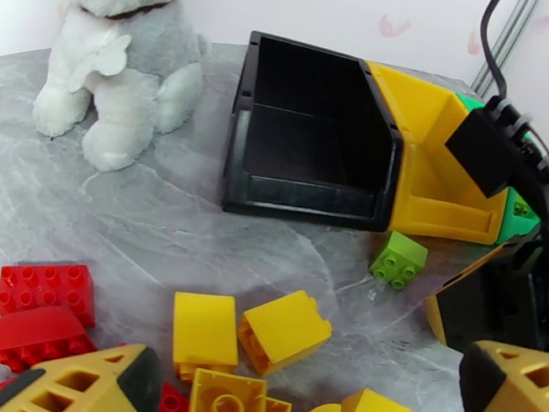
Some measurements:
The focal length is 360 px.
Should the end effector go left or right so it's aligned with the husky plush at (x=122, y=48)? Left
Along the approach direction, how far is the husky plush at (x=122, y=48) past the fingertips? Approx. 0.146 m
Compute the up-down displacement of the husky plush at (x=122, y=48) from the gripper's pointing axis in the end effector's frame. 0.081 m up
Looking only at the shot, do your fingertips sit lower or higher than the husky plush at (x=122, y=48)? Lower
